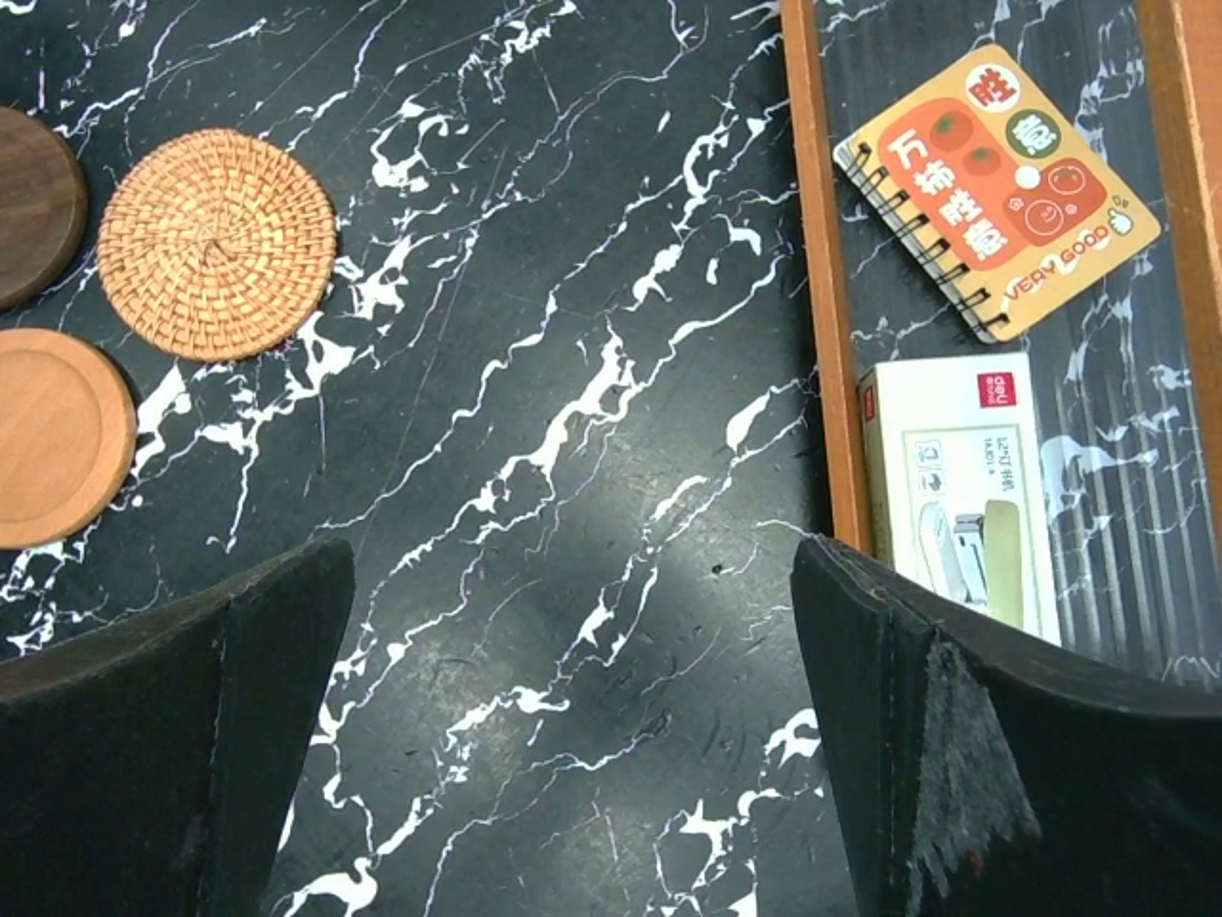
[request] If the camera were level and pointing due south, would the woven coaster at pixel <218, 228> be toward the east or west?
[reply] East
[request] Counting pixel columns from the left edge, does the woven coaster at pixel <218, 228> come after the middle column?
[reply] No
